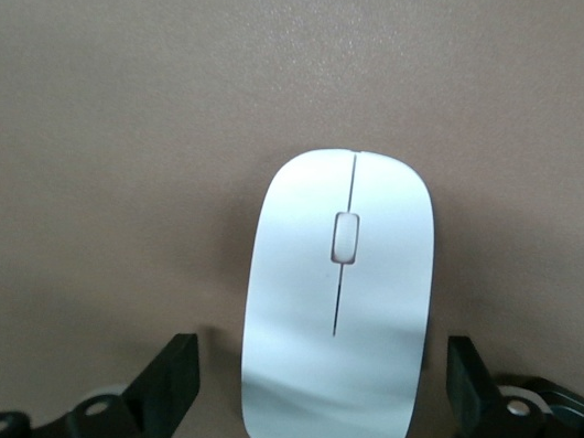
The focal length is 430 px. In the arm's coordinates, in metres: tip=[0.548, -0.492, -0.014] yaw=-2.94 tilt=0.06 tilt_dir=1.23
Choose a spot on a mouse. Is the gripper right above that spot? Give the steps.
Mouse: at (338, 306)
Where the gripper would land: (323, 346)
Offset right in the image ≈ 0.008 m
Offset up in the image ≈ 0.028 m
Image right, in the arm's axes = (cos(yaw), sin(yaw)) = (cos(-2.94), sin(-2.94)) = (-0.980, -0.200)
Image up, in the arm's axes = (-sin(yaw), cos(yaw)) = (0.200, -0.980)
Move = offset right × image right + offset up × image up = 0.008 × (-0.980, -0.200) + 0.028 × (0.200, -0.980) = (-0.002, -0.029) m
Goal = tip + move = (0.548, -0.492) + (-0.002, -0.029) = (0.546, -0.521) m
Length of the move = √((-0.002)² + (-0.029)²) = 0.029 m
Lined up (within 0.02 m)? 0.029 ≥ 0.02, so no
